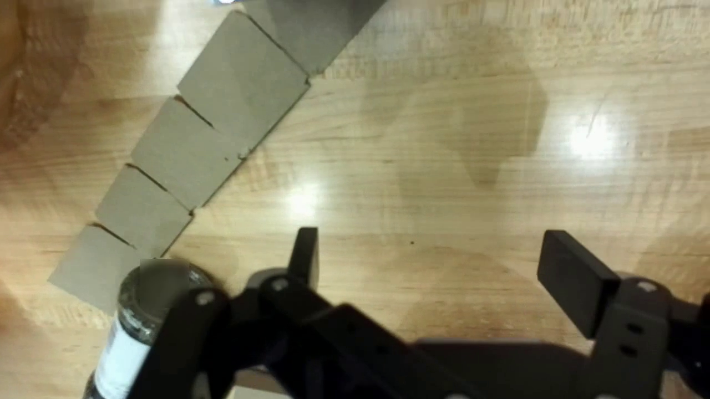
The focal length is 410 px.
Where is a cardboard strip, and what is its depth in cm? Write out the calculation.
Location: (141, 214)
Edges: (109, 189), (175, 239)
Span in the image = sqrt((175 - 109)^2 + (239 - 189)^2) = 83 px
Physical span: about 4.4 cm
Distance from the camera = focal length * physical span / span in the image = 410 * 4.4 / 83 = 21.7 cm
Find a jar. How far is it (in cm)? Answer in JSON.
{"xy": [166, 277], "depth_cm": 22.4}
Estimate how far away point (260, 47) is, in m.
0.18
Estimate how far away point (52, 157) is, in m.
0.22
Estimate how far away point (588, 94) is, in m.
0.17
